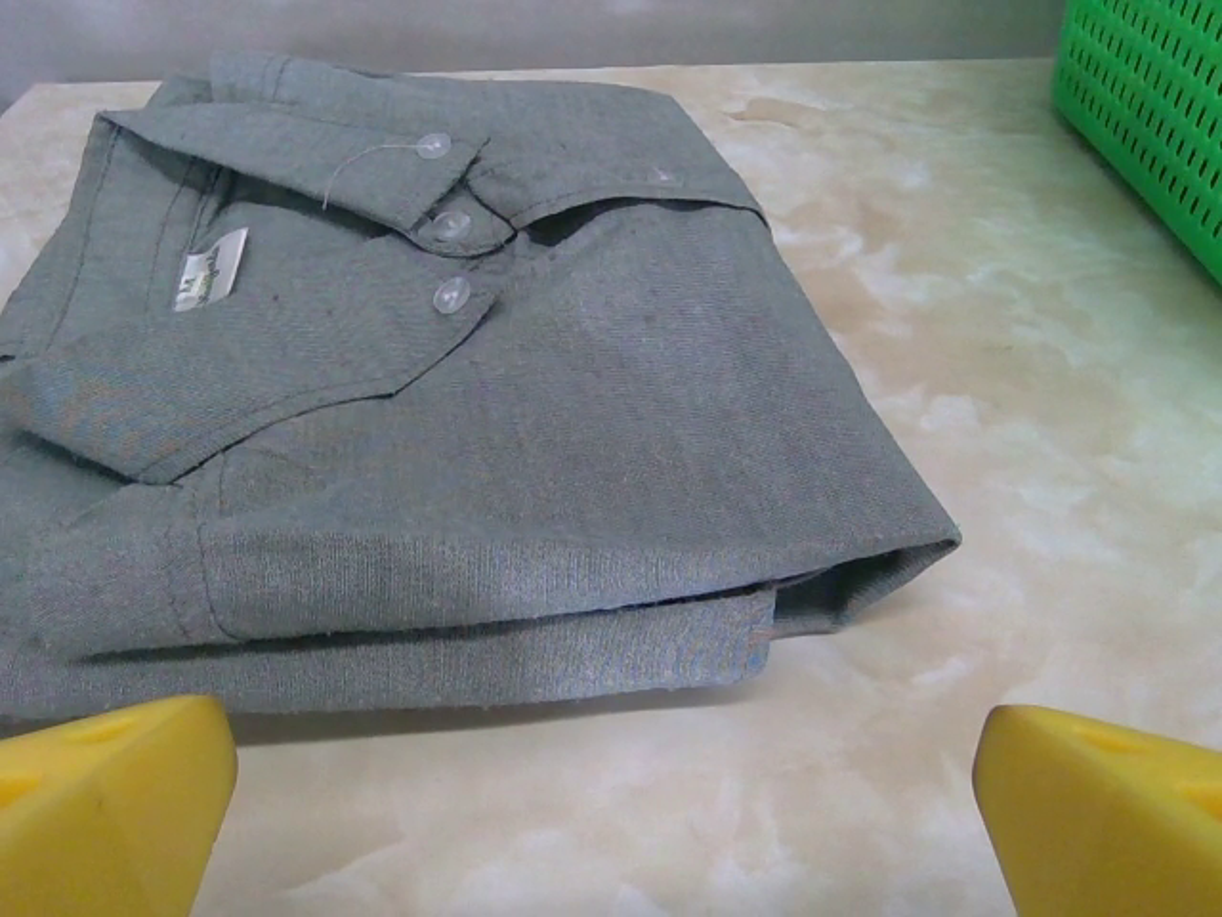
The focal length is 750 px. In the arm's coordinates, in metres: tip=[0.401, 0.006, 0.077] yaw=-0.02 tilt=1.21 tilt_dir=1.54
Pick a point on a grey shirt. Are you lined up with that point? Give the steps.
Grey shirt: at (516, 430)
Where the gripper would land if lowered straight down: (595, 879)
Error right in the picture ≈ -0.020 m
Error up in the picture ≈ 0.087 m
Picture right, in the arm's axes = (cos(yaw), sin(yaw)) = (cos(-0.02), sin(-0.02)) = (1.000, -0.020)
Picture up, in the arm's axes = (-sin(yaw), cos(yaw)) = (0.020, 1.000)
Move = error right · picture right + error up · picture up = -0.020 · (1.000, -0.020) + 0.087 · (0.020, 1.000) = (-0.018, 0.087) m
Target = tip + move = (0.401, 0.006) + (-0.018, 0.087) = (0.383, 0.093) m
Distance to move = √((-0.018)² + 0.087²) = 0.089 m
Lined up (within 0.02 m)? 0.089 ≥ 0.02, so no
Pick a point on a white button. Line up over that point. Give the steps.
White button: at (451, 295)
Where the gripper would land if lowered straight down: (595, 879)
Error right in the picture ≈ -0.042 m
Error up in the picture ≈ 0.137 m
Picture right, in the arm's axes = (cos(yaw), sin(yaw)) = (cos(-0.02), sin(-0.02)) = (1.000, -0.020)
Picture up, in the arm's axes = (-sin(yaw), cos(yaw)) = (0.020, 1.000)
Move = error right · picture right + error up · picture up = -0.042 · (1.000, -0.020) + 0.137 · (0.020, 1.000) = (-0.039, 0.138) m
Target = tip + move = (0.401, 0.006) + (-0.039, 0.138) = (0.362, 0.144) m
Distance to move = √((-0.039)² + 0.138²) = 0.143 m
Lined up before the move (within 0.02 m)? 0.143 ≥ 0.02, so no
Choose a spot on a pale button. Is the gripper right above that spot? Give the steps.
Pale button: at (451, 224)
Where the gripper would land if lowered straight down: (595, 879)
Error right in the picture ≈ -0.046 m
Error up in the picture ≈ 0.170 m
Picture right, in the arm's axes = (cos(yaw), sin(yaw)) = (cos(-0.02), sin(-0.02)) = (1.000, -0.020)
Picture up, in the arm's axes = (-sin(yaw), cos(yaw)) = (0.020, 1.000)
Move = error right · picture right + error up · picture up = -0.046 · (1.000, -0.020) + 0.170 · (0.020, 1.000) = (-0.043, 0.171) m
Target = tip + move = (0.401, 0.006) + (-0.043, 0.171) = (0.358, 0.177) m
Distance to move = √((-0.043)² + 0.171²) = 0.176 m
Lined up (within 0.02 m)? 0.176 ≥ 0.02, so no
